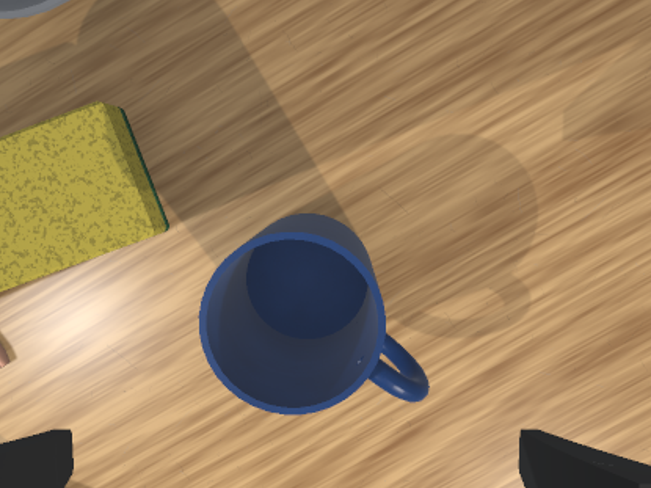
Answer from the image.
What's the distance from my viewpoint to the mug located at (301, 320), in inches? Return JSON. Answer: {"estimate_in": 13.6}
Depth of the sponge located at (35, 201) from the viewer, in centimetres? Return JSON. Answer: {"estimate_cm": 31.4}
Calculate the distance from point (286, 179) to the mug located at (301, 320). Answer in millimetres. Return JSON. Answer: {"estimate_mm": 79}
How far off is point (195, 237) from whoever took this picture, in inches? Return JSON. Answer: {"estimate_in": 13.6}
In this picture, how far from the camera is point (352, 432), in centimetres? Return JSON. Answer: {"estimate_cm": 35.7}
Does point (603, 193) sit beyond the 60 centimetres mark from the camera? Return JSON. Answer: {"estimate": false}
